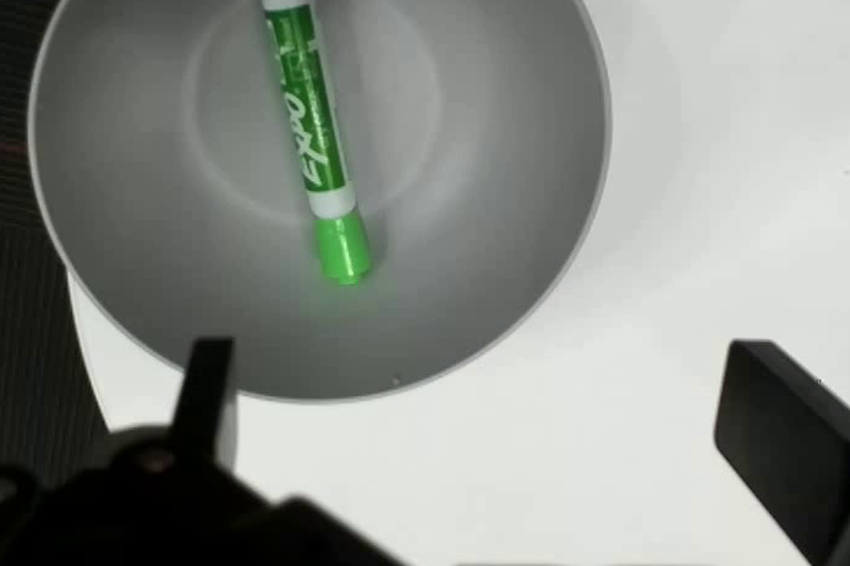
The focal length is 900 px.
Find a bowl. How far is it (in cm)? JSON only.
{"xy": [465, 62], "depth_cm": 31.0}
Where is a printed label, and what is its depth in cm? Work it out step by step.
Location: (291, 26)
Edges: (288, 9), (326, 191)
Span in pixels = √((326 - 288)² + (191 - 9)²) = 186 px
Actual span ≈ 6.3 cm
Distance from the camera = focal length · actual span / span in pixels = 900 · 6.3 / 186 = 30.5 cm
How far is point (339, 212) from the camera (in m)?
0.318
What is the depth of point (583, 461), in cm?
39.4
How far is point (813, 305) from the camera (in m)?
0.366
